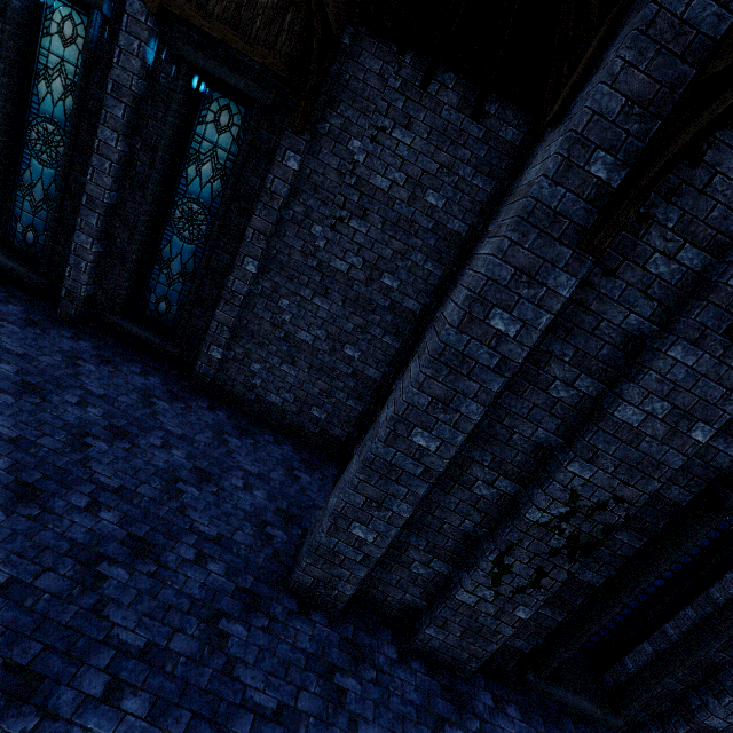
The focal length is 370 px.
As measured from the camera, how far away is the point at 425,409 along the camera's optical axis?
3920 mm

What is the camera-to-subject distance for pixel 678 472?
4.15m

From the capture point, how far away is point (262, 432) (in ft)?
25.0

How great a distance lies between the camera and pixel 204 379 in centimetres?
770

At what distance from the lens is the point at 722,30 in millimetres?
2730

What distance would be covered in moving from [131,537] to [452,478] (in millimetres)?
4057

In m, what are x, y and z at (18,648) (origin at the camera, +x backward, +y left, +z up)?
(-3.28, 3.11, -2.53)

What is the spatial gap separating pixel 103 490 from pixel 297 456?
11.0ft

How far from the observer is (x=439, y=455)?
4.07 metres

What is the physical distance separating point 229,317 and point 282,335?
3.53 ft

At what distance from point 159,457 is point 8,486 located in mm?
1745

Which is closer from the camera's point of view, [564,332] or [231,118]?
[564,332]

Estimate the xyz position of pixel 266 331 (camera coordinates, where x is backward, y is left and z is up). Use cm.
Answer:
(-730, 200, 70)

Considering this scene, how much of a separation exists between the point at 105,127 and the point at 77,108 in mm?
734

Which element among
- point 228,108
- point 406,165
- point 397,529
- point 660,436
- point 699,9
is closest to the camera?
point 699,9

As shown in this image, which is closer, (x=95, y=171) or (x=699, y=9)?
(x=699, y=9)

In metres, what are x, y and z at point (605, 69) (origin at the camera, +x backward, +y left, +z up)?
(-2.96, -1.93, 2.40)

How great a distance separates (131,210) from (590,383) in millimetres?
8221

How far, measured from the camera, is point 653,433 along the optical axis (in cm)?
375

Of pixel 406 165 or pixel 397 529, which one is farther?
pixel 406 165

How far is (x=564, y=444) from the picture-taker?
4156 mm

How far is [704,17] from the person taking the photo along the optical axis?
2719mm

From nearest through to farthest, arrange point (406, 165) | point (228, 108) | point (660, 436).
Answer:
point (660, 436) < point (406, 165) < point (228, 108)
